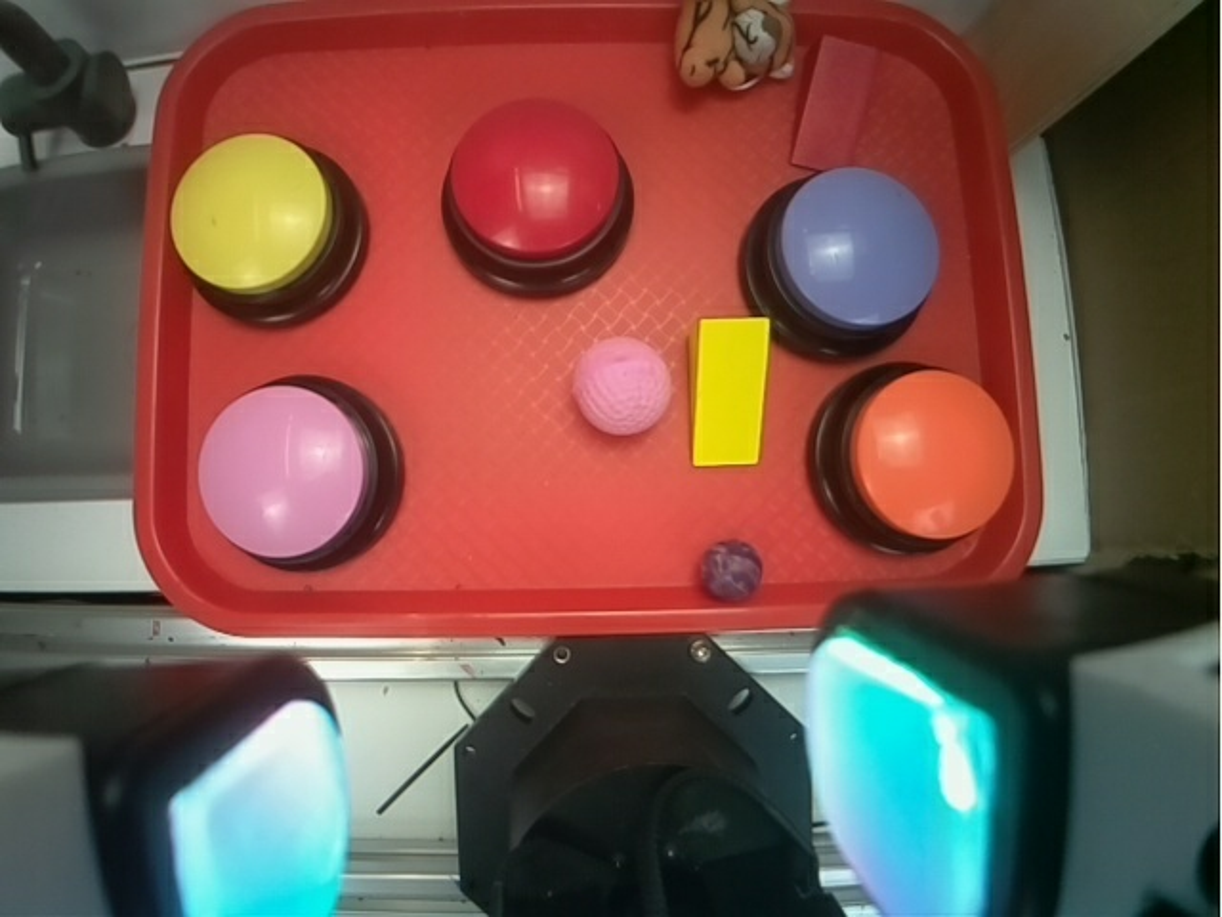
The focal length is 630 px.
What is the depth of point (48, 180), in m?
0.286
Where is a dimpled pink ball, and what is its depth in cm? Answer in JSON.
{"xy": [625, 388], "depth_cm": 25.0}
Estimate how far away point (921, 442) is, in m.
0.252
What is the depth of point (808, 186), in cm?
25.9
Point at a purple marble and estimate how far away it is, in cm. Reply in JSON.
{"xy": [732, 568], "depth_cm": 26.3}
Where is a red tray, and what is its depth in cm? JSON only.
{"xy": [478, 572], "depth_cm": 27.8}
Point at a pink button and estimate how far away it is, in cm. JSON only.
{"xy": [287, 472], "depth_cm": 24.4}
